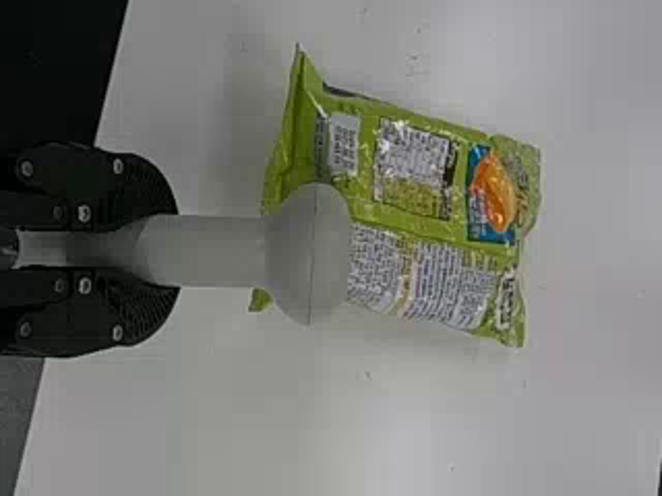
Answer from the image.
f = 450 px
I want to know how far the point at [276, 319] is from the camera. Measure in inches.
About 12.5 inches.

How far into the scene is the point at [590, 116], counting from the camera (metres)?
Roughly 0.450 metres.

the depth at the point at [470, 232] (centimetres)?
Estimated at 32.1 centimetres.

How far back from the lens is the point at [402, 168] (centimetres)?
I'd estimate 30.3 centimetres.

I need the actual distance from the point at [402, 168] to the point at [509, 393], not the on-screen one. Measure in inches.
That's roughly 9.4 inches.

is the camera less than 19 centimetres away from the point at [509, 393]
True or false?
False.

